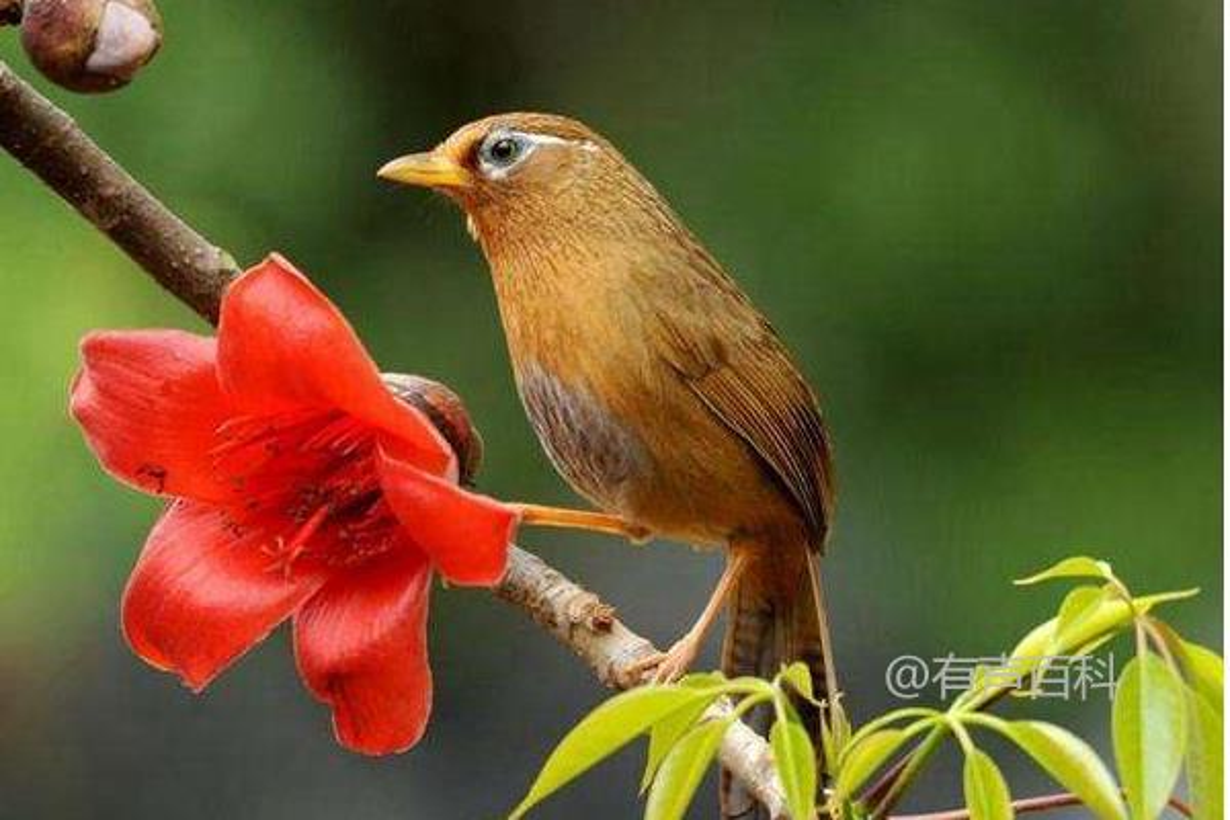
Operator: Which is further off, the red flower or the bird located at (648, 384)? Reply in plain English.
Robot: Of the red flower and the bird located at (648, 384), the more remote from the camera is the bird.
Operator: From this vantage point, how far off is the spot at (855, 618)? Reply in plain English.
Robot: The estimated depth of the spot at (855, 618) from the camera is 1.076 m.
Operator: Which is nearest the camera out of the spot at (507, 251) and the spot at (179, 534)? Reply in plain English.
Robot: Checking the spot at (507, 251) against the spot at (179, 534), the one with less depth is the spot at (179, 534).
Operator: What's the z-distance of the spot at (734, 396) from the camera? Reply in plain English.
Robot: Looking through the camera, the spot at (734, 396) is about 0.891 m away.
Operator: The bird located at (648, 384) from the spot at (734, 396), distance? Reply in plain English.
Robot: The direct distance between the bird located at (648, 384) and the spot at (734, 396) works out to 0.023 m.
Operator: How much is the distance from the red flower located at (285, 503) to the spot at (855, 618)? Reply in plain English.
Robot: Measured point to point, the red flower located at (285, 503) and the spot at (855, 618) are 0.384 m apart.
